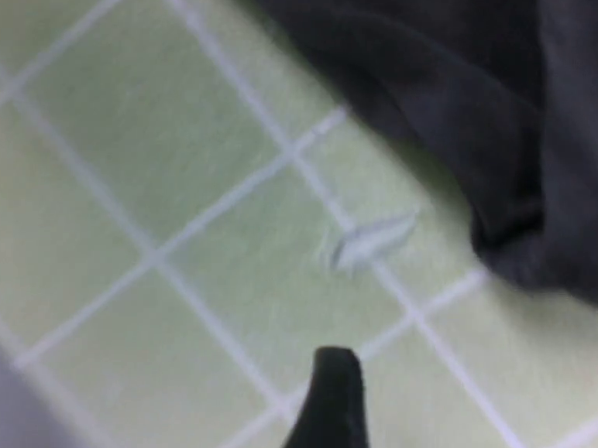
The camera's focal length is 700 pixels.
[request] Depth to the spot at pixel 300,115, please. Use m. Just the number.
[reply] 0.154
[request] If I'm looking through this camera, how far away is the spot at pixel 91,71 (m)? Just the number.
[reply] 0.153
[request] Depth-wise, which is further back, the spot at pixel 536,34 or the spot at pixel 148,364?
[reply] spot at pixel 148,364
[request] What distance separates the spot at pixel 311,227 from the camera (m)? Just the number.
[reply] 0.160
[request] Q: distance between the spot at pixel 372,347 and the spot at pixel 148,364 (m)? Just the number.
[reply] 0.054
